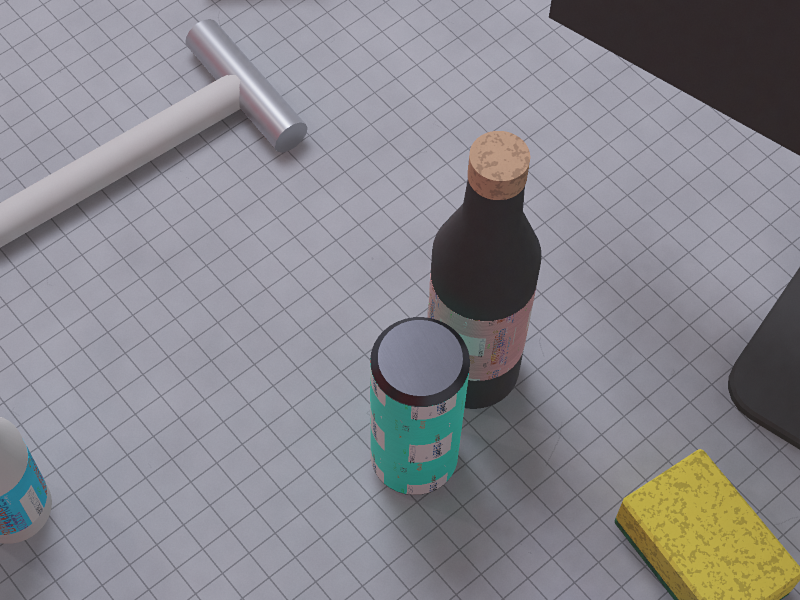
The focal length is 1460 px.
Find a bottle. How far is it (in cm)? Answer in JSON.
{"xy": [488, 267], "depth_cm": 76.9}
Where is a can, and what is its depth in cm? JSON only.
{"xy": [417, 404], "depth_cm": 76.2}
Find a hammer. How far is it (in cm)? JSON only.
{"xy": [163, 132], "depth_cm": 97.4}
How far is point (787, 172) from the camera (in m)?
0.994
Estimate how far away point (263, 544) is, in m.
0.860
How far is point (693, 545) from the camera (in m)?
0.826
